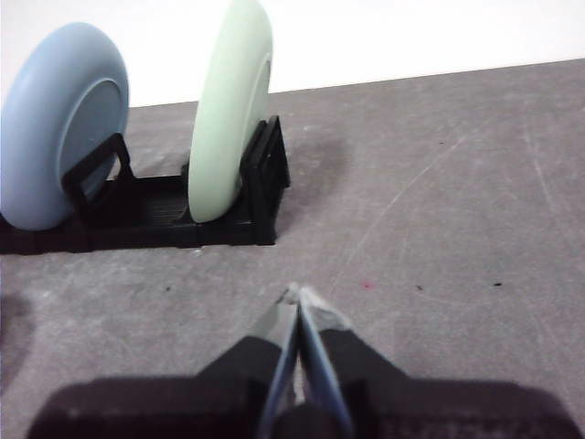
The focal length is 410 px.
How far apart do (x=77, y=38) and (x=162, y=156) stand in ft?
0.826

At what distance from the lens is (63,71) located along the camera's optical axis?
318 millimetres

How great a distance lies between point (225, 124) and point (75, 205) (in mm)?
184

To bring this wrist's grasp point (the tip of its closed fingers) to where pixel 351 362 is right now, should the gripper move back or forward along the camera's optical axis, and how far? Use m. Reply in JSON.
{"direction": "back", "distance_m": 0.049}

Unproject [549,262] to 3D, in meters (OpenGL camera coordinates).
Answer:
(0.180, -0.032, -0.298)

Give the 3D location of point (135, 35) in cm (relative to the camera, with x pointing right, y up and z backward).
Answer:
(-29.2, 32.6, -73.8)

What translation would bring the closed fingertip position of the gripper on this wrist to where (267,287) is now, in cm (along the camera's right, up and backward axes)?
(-2.5, -2.8, -18.6)

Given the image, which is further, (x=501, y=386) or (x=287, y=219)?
(x=287, y=219)

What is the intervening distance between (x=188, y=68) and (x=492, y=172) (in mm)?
576

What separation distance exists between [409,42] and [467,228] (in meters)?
0.468

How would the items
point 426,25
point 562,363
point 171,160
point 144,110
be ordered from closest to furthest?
point 562,363
point 171,160
point 426,25
point 144,110

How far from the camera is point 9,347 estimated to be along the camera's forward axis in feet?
0.996

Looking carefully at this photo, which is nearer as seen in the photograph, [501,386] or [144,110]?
[501,386]

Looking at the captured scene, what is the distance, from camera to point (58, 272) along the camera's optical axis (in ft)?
1.228

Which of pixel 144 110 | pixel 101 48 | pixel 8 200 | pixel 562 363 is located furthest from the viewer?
pixel 144 110

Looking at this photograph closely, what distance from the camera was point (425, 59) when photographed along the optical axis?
2.324ft

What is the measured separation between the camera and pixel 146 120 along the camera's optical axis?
28.38 inches

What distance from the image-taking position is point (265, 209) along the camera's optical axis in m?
0.352

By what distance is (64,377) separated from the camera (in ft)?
0.898

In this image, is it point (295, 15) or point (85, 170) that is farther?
point (295, 15)

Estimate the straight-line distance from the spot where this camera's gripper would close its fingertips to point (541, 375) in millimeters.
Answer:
175

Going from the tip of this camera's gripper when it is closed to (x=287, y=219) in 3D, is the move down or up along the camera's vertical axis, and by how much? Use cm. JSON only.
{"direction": "up", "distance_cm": 2.5}

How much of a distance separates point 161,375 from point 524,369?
0.217 metres

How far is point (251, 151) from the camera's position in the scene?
33.8 centimetres

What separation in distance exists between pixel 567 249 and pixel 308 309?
0.277 meters

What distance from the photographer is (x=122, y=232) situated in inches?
15.12

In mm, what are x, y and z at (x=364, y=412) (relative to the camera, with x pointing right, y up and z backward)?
(9, -28, -60)
